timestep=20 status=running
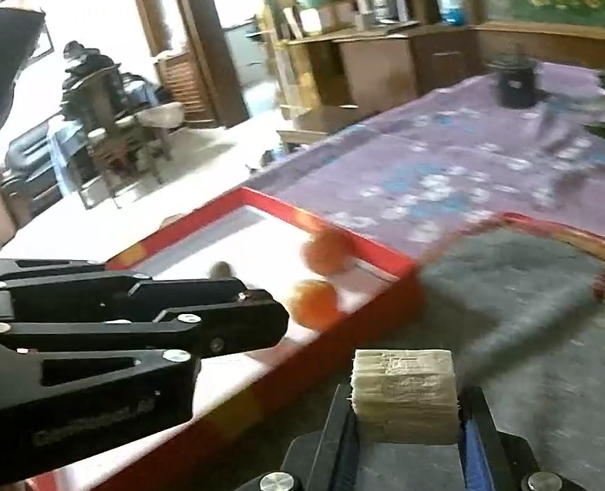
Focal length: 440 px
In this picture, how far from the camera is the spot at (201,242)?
0.43m
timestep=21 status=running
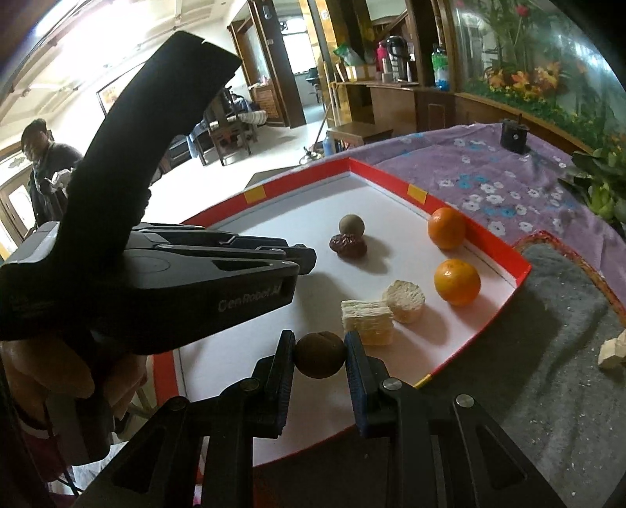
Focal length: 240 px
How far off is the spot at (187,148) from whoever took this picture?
3.28m
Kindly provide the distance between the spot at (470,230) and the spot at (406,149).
0.24m
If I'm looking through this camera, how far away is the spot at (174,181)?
2.85m
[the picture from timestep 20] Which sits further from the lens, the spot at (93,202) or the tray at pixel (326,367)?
The spot at (93,202)
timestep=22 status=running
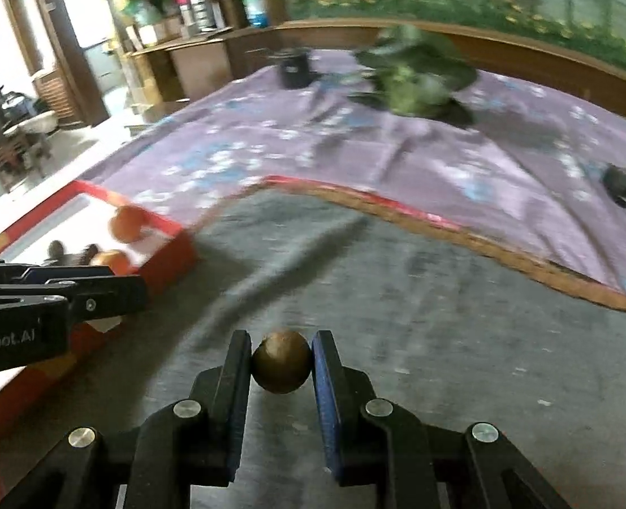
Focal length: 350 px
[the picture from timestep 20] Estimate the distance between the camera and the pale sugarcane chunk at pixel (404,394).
0.10m
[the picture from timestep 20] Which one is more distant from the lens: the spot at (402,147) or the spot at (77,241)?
The spot at (77,241)
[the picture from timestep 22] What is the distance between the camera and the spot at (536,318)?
0.19m
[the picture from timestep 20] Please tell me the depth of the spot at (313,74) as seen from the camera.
2.20m
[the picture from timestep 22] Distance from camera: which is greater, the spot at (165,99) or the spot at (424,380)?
The spot at (165,99)
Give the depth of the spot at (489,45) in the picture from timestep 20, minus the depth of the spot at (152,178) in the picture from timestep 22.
0.97m
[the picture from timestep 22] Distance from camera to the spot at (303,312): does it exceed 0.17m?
Yes
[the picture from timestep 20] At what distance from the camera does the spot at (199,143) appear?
3.79m
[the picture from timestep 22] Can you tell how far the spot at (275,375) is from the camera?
0.11m
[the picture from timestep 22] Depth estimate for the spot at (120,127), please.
2.81m
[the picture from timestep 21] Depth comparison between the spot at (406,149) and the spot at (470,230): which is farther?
The spot at (406,149)
